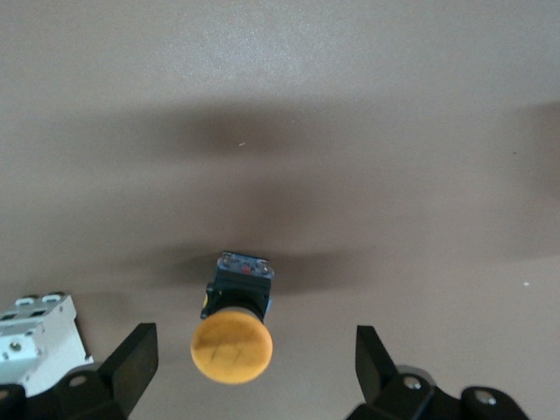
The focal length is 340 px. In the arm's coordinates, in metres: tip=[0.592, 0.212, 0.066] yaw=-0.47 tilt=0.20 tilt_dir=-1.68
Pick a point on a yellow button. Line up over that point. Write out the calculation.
Yellow button: at (232, 346)
Going straight down, the gripper lands at: (259, 334)
Gap right in the image ~ -0.013 m
Gap up in the image ~ 0.000 m
Image right, in the arm's axes = (cos(yaw), sin(yaw)) = (cos(-0.47), sin(-0.47)) = (0.892, -0.453)
Image up, in the arm's axes = (-sin(yaw), cos(yaw)) = (0.453, 0.892)
Move = gap right * image right + gap up * image up = -0.013 * (0.892, -0.453) + 0.000 * (0.453, 0.892) = (-0.012, 0.006) m
Target = tip + move = (0.592, 0.212) + (-0.012, 0.006) = (0.580, 0.218) m
Length of the move = sqrt((-0.012)**2 + 0.006**2) = 0.013 m
Lined up before the move (within 0.02 m)? 0.013 < 0.02, so yes
